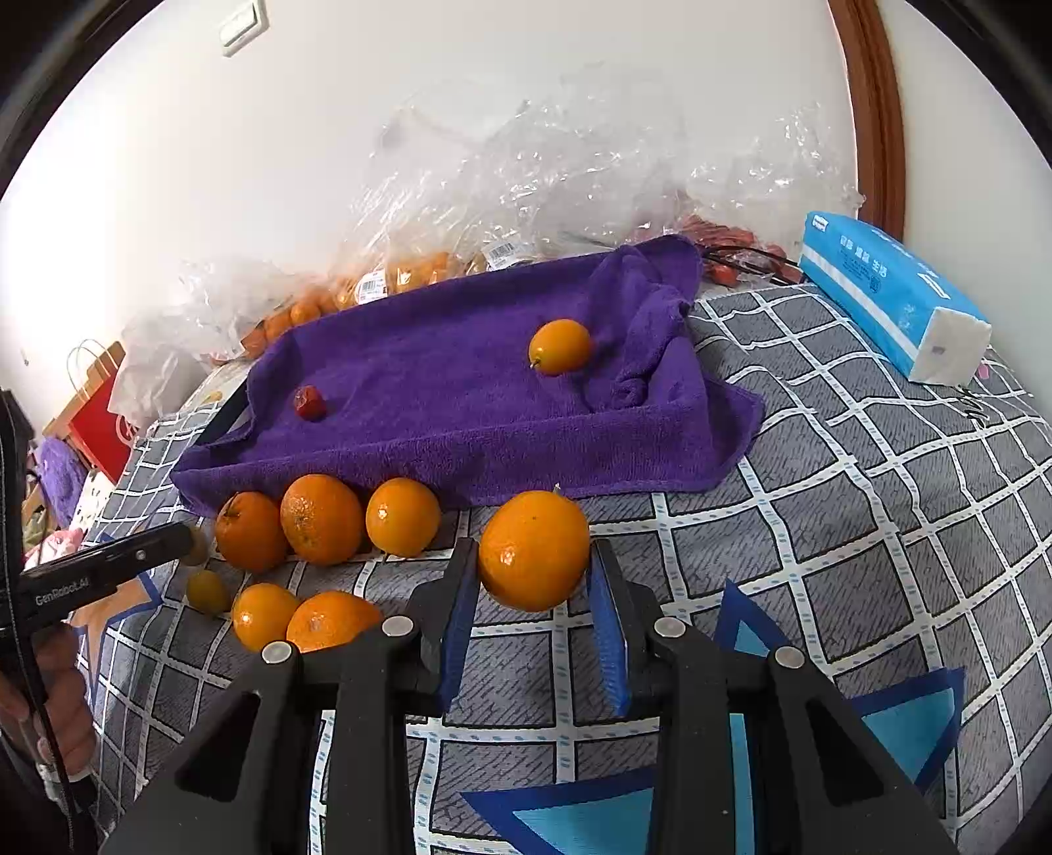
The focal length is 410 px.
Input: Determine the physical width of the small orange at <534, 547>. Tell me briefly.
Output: Somewhere near 3.0 cm.
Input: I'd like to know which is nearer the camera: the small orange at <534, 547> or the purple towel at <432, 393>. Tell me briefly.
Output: The small orange, I think.
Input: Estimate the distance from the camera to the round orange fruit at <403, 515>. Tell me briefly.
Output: 15.5 cm, roughly.
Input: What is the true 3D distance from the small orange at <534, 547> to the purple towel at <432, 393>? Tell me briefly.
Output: It's about 17.0 cm.
